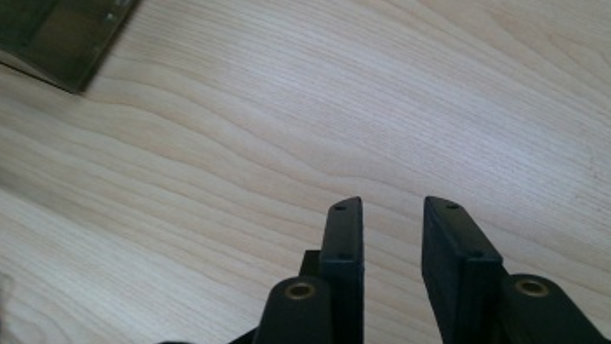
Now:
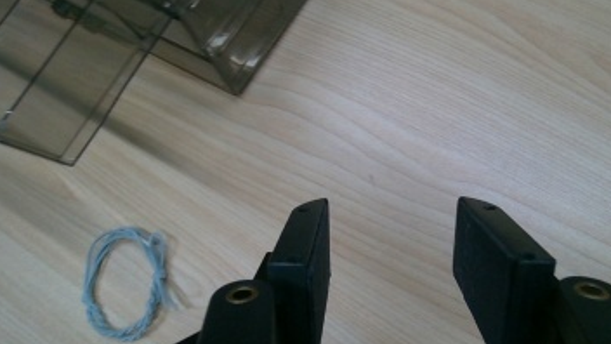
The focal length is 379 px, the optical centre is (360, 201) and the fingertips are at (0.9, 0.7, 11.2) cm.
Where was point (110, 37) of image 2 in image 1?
out of view
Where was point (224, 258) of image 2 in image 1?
[72, 294]
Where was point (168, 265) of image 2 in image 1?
[1, 311]
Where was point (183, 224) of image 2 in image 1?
[18, 259]
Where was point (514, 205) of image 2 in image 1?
[409, 198]
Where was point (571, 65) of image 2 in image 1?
[471, 28]
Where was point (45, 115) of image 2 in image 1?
out of view
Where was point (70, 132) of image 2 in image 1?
out of view
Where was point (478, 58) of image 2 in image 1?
[363, 27]
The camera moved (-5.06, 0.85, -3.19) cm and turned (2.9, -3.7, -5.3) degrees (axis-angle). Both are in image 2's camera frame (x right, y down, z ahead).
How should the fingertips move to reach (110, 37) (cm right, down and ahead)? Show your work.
In image 1: out of view, so can't triangulate
Depth by eye: about 15.5 cm
Right of the camera: about -10.4 cm
Down from the camera: about -6.8 cm
From the fingertips = (right, down, depth) - fingertips = (-10.4, -6.8, 15.5) - (0.9, 0.7, 11.2) = (-11.3, -7.5, 4.3) cm
Would the fingertips close on that exact spot? no
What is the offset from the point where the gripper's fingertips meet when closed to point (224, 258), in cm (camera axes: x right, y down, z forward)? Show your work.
In image 1: (72, 294)
Lens distortion: small
Without the rotation = (72, 294) rotated by (-2.9, 3.7, 5.3) degrees = (98, 285)
Disparity in x = 98 - 224 = -126 px
Pixels from centre = 98 - 360 = -262 px
Depth = (focal length * move right - pixels from centre * move ahead) / disparity = (379 * (-5.06) - (-262) * (-3.19)) / (-126) = (-1917.74 - 835.78) / (-126) = -2753.52 / (-126) = 21.9 cm
Right of the camera = (x - centre x) * depth / focal length = (224 - 360) * 21.9 / 379 = -7.9 cm
Down from the camera = (y - centre y) * depth / focal length = (258 - 201) * 21.9 / 379 = 3.3 cm
From the fingertips = (right, down, depth) - fingertips = (-7.9, 3.3, 21.9) - (0.9, 0.7, 11.2) = (-8.8, 2.6, 10.7) cm
Would the fingertips close on that exact spot? no
